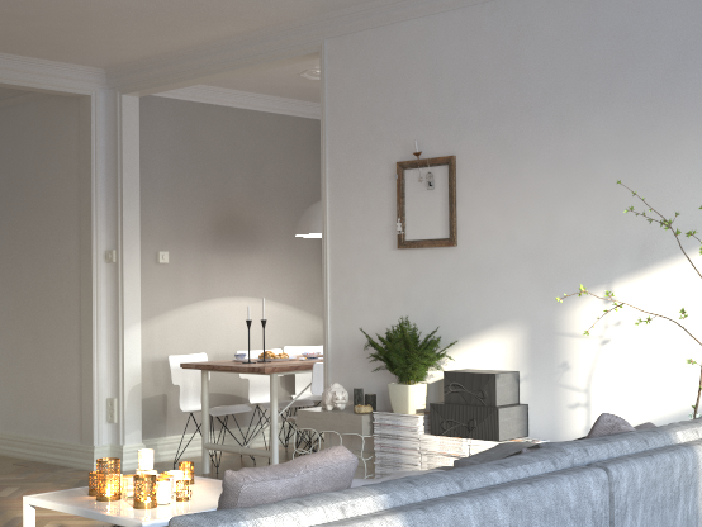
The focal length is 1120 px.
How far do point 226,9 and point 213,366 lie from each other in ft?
7.80

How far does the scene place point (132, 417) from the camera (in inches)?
309

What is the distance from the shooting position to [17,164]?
854 centimetres

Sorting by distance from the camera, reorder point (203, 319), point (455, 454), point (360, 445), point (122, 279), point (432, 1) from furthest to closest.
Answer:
1. point (203, 319)
2. point (122, 279)
3. point (360, 445)
4. point (432, 1)
5. point (455, 454)

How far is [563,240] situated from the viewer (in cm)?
535

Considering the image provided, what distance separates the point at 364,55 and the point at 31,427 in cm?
403

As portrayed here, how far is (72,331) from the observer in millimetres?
8003

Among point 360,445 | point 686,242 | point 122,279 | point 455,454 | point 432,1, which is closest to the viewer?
point 686,242

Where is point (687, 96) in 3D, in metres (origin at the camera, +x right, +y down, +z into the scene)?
(1.47, -0.73, 4.92)

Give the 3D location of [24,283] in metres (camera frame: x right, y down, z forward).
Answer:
(-2.45, 0.15, 8.45)

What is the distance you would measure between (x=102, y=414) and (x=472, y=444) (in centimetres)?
338

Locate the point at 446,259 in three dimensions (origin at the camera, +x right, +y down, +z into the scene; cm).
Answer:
(50, -2, 583)

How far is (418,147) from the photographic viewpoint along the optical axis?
19.6 ft

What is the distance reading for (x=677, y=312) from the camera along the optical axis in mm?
4939

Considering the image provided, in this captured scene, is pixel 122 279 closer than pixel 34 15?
No

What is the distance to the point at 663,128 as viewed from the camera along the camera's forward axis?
4995 mm

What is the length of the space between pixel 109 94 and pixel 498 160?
344 centimetres

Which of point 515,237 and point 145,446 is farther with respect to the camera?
point 145,446

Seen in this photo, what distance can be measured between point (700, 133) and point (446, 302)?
1592 millimetres

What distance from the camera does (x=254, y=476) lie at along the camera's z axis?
2.64 m

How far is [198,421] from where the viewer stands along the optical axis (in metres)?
8.46

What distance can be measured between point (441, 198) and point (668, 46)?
1.43 meters

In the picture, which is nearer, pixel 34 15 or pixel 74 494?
pixel 74 494
